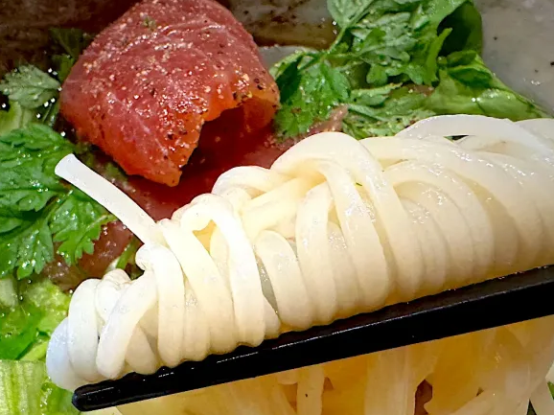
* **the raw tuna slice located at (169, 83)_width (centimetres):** 3
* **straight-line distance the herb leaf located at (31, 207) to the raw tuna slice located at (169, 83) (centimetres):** 3
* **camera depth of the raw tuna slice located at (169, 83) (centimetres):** 14
